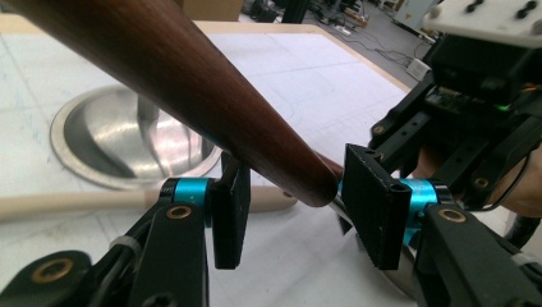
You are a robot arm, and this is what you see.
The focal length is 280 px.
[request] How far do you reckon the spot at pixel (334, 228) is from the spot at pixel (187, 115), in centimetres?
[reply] 22.1 centimetres.
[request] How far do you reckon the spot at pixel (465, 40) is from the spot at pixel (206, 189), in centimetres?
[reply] 15.2 centimetres.
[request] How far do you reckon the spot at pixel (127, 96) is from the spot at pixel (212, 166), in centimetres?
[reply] 11.9 centimetres.
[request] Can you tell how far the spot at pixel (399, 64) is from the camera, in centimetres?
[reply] 261.5 centimetres.
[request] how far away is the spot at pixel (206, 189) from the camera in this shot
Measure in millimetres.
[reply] 81 millimetres.
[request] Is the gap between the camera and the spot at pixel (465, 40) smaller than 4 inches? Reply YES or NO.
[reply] NO.
